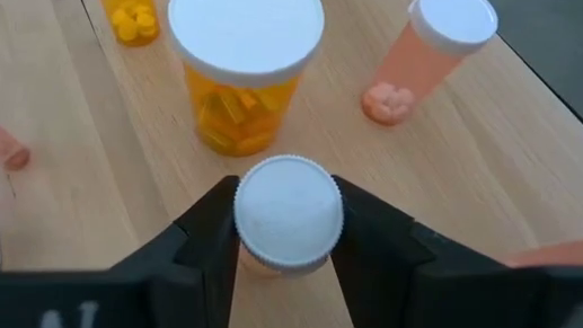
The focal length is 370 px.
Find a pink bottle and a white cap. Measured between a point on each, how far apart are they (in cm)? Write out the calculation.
Pink bottle: pixel (451, 26), depth ≈ 11.7 cm
White cap: pixel (246, 16), depth ≈ 10.3 cm
Difference in the image plane ≈ 6.5 cm
Depth difference = 11.7 − 10.3 = 1.4 cm
Straight-line distance = √(difference in the image plane² + depth difference²) = √(6.5² + 1.4²) = 6.6 cm
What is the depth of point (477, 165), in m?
0.16
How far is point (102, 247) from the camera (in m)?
0.27
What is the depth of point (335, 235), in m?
0.09
